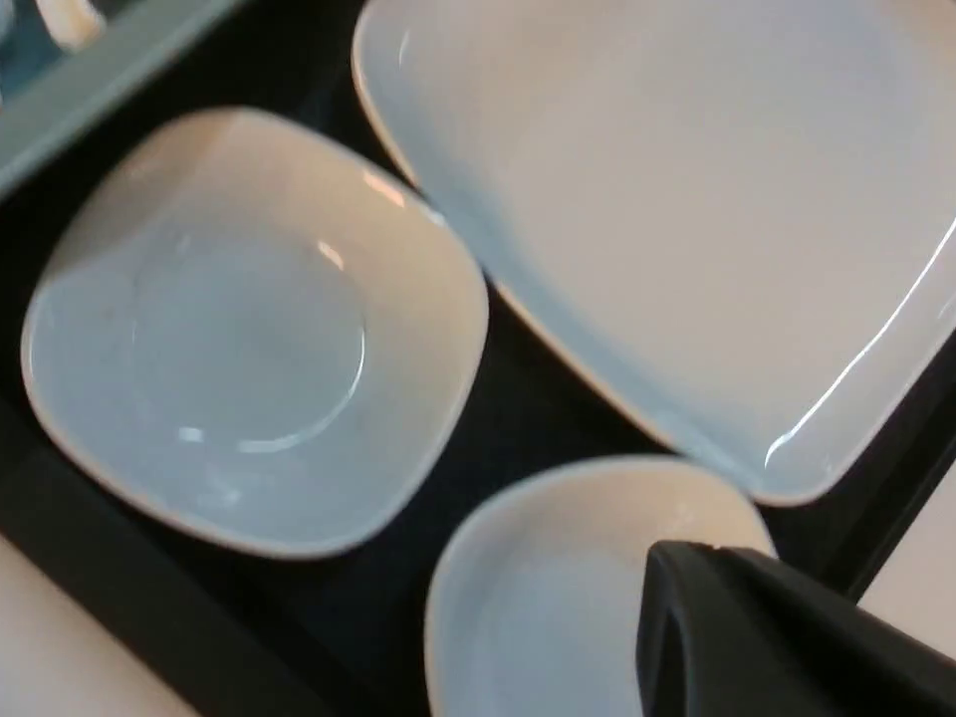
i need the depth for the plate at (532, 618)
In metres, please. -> 0.295 metres.
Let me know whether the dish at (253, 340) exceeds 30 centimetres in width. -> No.
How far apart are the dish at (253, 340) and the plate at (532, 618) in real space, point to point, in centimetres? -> 12.8 centimetres.
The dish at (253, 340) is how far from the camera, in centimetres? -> 28.1 centimetres.
